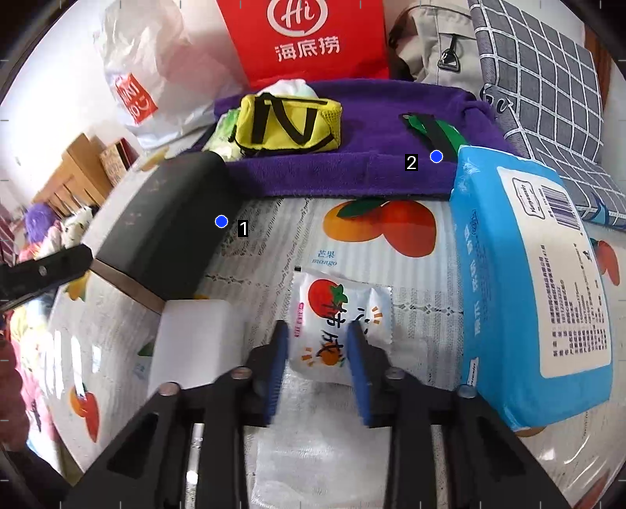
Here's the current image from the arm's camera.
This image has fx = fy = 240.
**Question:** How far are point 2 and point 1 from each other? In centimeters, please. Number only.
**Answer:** 18.9

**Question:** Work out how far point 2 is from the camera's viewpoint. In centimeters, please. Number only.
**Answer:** 17.6

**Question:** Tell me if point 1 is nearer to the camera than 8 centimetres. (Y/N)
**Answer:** N.

